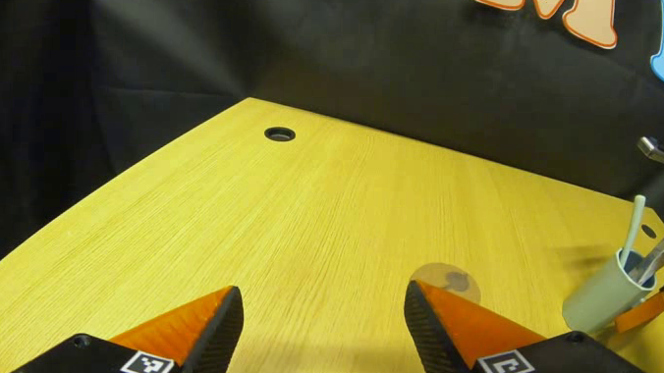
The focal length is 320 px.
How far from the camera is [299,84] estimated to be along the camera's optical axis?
23.56 inches

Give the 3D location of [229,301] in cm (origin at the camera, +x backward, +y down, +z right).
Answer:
(-12.9, 6.0, -4.6)

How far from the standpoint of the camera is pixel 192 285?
10.08 inches

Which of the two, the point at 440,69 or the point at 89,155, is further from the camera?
the point at 89,155

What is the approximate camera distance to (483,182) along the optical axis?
527 millimetres

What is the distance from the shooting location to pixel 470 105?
0.54m

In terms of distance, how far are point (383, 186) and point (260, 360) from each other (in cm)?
32.7

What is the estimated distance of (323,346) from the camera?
23.6 cm

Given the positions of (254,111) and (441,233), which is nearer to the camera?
(441,233)

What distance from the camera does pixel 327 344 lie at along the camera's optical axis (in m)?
0.24

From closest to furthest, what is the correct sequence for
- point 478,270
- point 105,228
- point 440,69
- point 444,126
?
1. point 105,228
2. point 478,270
3. point 440,69
4. point 444,126

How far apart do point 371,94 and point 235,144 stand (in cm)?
28.2

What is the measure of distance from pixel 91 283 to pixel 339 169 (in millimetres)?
379

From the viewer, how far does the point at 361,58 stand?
0.53 meters

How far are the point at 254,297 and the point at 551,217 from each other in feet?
1.62

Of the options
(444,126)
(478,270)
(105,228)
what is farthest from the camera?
(444,126)

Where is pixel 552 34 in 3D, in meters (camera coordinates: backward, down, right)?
(-0.403, -0.300, 0.408)

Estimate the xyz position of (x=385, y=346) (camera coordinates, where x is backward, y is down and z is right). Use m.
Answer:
(-0.243, 0.162, 0.047)

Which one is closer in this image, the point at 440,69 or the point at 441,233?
the point at 441,233

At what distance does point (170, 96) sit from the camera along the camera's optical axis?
598 mm

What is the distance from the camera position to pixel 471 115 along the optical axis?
0.56m

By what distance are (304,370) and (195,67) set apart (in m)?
0.63
